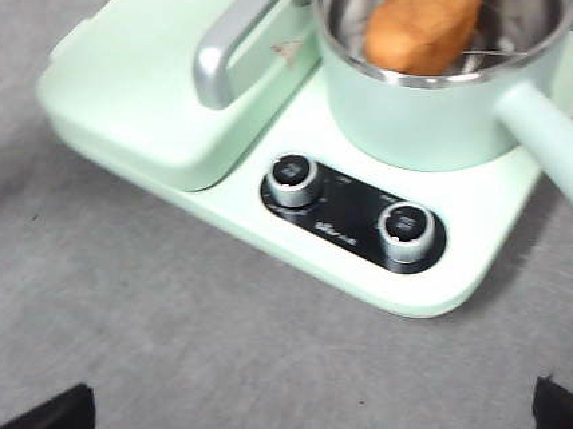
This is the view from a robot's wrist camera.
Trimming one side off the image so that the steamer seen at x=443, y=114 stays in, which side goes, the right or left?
left
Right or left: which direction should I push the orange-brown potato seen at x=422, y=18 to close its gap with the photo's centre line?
left
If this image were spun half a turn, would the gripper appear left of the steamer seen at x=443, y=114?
no
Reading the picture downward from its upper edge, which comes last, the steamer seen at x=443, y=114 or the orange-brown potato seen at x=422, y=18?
the steamer
